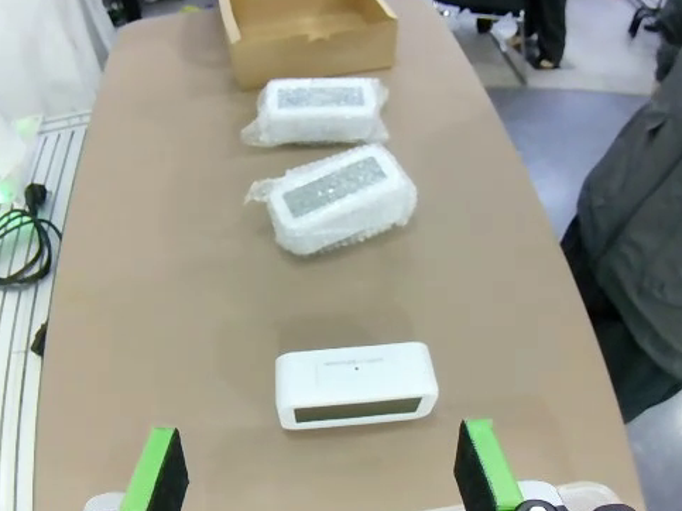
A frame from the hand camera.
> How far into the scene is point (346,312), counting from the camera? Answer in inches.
approx. 20.6 in
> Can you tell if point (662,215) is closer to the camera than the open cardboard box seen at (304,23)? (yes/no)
yes
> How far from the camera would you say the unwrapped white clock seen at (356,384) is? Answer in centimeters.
approx. 40.6 cm
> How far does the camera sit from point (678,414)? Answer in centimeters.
approx. 135.8 cm
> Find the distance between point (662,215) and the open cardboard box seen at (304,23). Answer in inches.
approx. 25.4 in
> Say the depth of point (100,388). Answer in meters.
approx. 0.467 m
